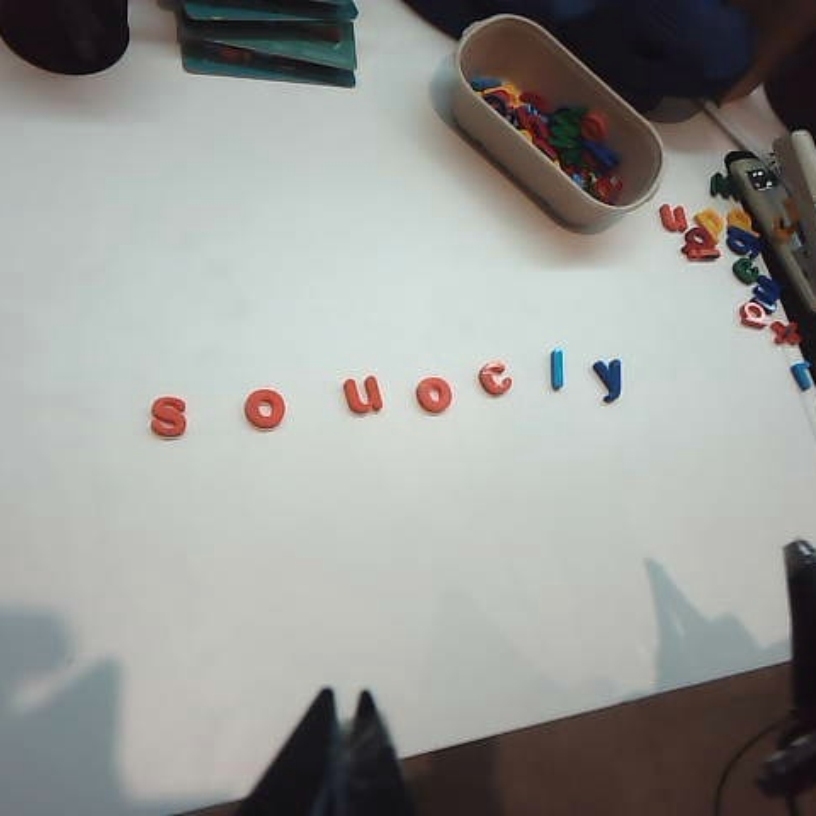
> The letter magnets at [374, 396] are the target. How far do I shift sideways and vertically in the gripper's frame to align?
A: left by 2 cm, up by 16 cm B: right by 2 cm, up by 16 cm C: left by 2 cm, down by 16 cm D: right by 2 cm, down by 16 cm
C: left by 2 cm, down by 16 cm
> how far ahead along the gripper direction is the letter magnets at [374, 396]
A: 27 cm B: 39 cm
B: 39 cm
